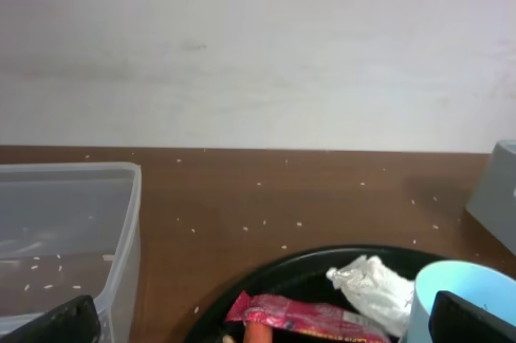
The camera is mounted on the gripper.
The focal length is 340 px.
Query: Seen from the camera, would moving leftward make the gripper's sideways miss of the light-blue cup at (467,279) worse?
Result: Yes
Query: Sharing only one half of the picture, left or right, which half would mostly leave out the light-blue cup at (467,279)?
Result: Left
